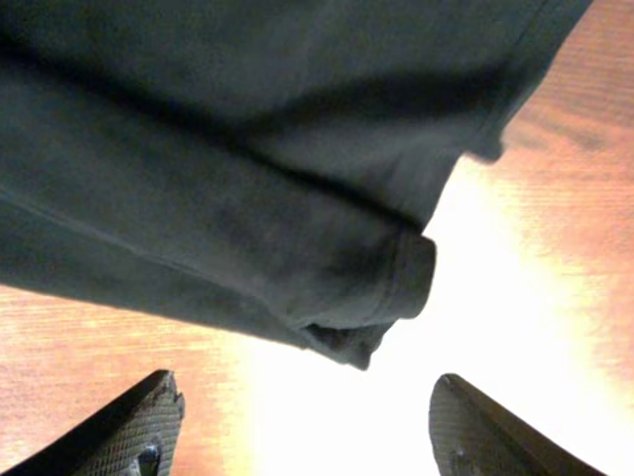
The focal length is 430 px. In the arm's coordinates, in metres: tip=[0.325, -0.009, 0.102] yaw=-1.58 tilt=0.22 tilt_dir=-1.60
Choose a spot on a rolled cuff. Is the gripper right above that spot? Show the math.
Rolled cuff: pixel (412, 277)
Going straight down, the gripper lands at: (254, 224)
Error right in the picture ~ 0.065 m
Error up in the picture ~ -0.022 m
Picture right, in the arm's axes = (cos(yaw), sin(yaw)) = (cos(-1.58), sin(-1.58)) = (-0.009, -1.000)
Picture up, in the arm's axes = (-sin(yaw), cos(yaw)) = (1.000, -0.009)
Move = error right * picture right + error up * picture up = 0.065 * (-0.009, -1.000) + (-0.022) * (1.000, -0.009) = (-0.023, -0.065) m
Goal = tip + move = (0.325, -0.009) + (-0.023, -0.065) = (0.302, -0.074) m
Distance to move = sqrt((-0.023)**2 + (-0.065)**2) = 0.069 m
Lined up (within 0.02 m)? 0.069 >= 0.02, so no
